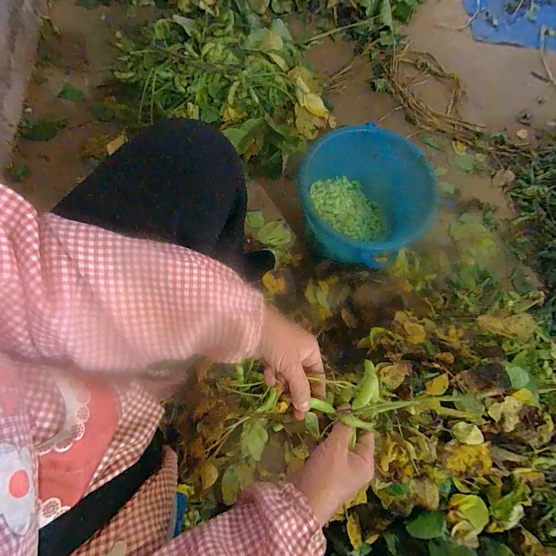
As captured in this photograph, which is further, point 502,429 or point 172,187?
point 172,187

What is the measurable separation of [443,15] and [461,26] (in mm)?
72

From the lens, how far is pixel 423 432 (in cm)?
45.4

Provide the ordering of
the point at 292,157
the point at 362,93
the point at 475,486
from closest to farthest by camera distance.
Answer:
1. the point at 475,486
2. the point at 292,157
3. the point at 362,93

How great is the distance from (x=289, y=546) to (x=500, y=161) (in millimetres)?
1021

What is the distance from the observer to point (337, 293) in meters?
0.600

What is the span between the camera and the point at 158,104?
775mm

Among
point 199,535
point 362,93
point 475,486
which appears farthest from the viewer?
point 362,93

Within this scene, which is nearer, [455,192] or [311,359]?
[311,359]

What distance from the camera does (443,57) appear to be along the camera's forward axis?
3.023ft

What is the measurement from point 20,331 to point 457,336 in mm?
608

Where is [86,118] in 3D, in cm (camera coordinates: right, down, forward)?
(-54.0, -45.0, 81.6)

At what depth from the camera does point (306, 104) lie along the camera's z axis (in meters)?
0.777

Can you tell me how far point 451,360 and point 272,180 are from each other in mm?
568

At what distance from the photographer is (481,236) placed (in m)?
0.754

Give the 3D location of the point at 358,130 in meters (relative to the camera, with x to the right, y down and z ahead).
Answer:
(0.154, -0.284, 0.557)

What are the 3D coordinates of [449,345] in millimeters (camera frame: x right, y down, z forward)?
(300, 119, 508)

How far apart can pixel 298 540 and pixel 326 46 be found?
3.739 ft

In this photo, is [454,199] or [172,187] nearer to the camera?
[454,199]

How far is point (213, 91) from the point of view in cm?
74.0

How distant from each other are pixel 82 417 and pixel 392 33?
48.25 inches

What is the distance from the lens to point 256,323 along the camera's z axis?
0.261m

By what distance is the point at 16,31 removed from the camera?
2.517ft
